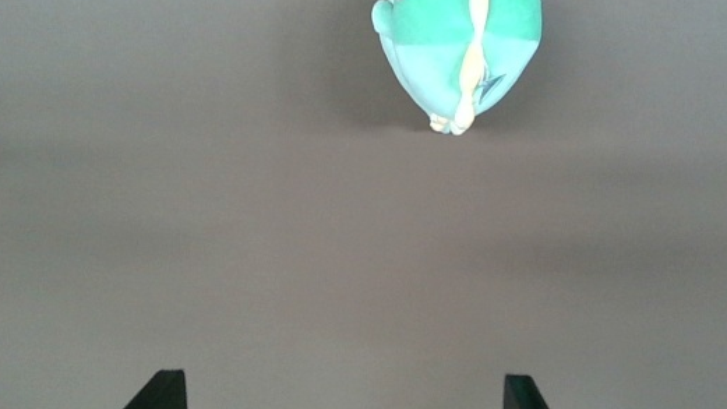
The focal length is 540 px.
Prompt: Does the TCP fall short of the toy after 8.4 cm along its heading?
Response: yes

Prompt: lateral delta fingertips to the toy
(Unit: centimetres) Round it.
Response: Compared with the fingertips, the toy sits off to the side by 6 cm right.

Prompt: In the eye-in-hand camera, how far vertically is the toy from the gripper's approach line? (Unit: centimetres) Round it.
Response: In gripper coordinates, the vertical delta from the gripper's pointing axis to the toy is 14 cm up.

